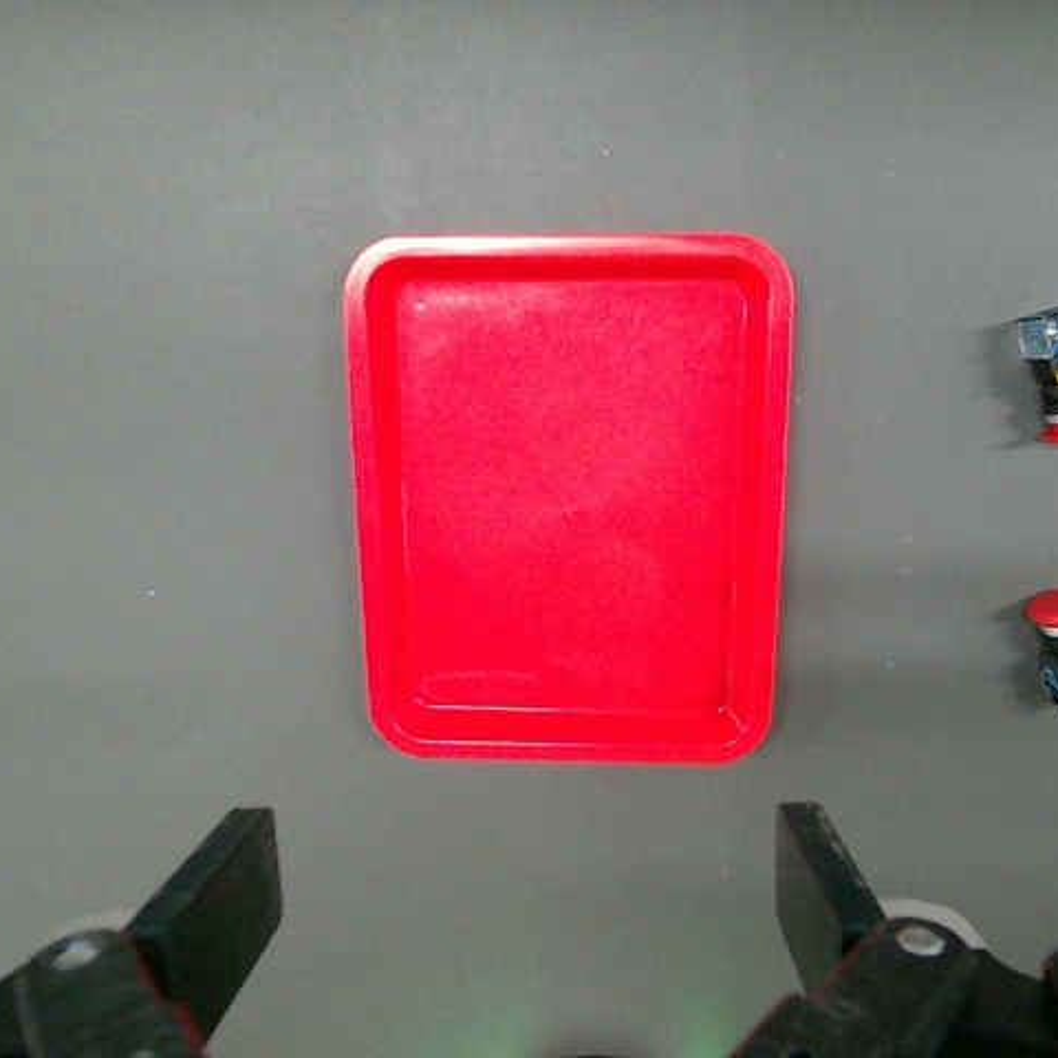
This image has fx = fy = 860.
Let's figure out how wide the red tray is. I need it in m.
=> roughly 0.268 m
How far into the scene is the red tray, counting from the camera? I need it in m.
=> roughly 0.552 m
